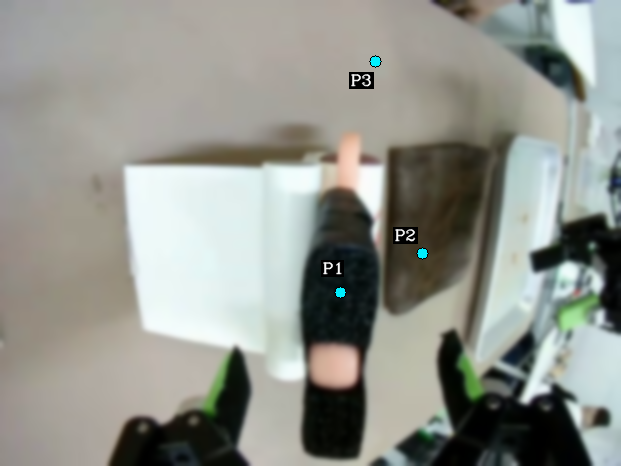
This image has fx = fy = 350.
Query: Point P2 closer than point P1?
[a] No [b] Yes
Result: [a]
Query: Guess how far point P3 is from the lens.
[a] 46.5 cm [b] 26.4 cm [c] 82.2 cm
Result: [b]
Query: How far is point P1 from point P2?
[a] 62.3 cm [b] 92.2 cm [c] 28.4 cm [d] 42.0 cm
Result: [c]
